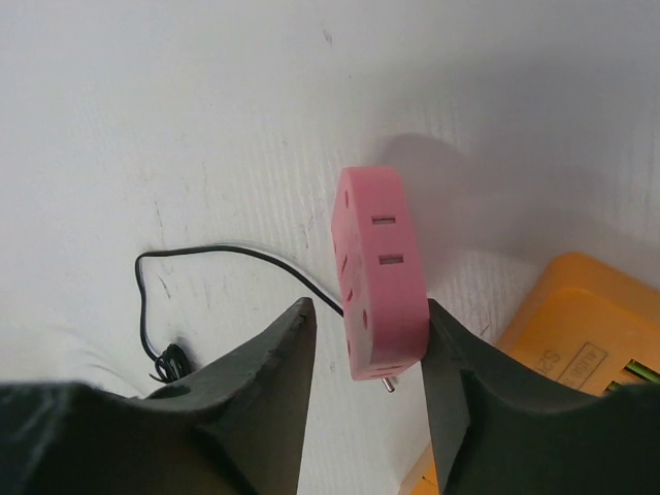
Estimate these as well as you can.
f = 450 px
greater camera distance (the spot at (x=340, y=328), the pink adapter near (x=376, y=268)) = spot at (x=340, y=328)
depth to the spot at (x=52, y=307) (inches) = 12.1
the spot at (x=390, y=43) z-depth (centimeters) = 15.6
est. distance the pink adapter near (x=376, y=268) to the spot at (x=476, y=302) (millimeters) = 68
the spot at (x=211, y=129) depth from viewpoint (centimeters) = 20.3
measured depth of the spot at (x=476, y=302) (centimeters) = 17.2
